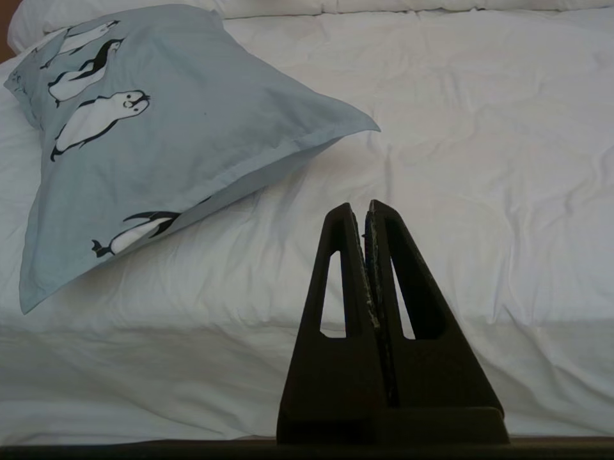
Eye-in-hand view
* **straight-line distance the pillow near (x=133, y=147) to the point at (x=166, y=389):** 0.290 metres
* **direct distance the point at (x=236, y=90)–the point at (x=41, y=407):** 0.475 metres
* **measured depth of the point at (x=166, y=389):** 0.508 metres
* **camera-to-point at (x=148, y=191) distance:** 0.413 metres
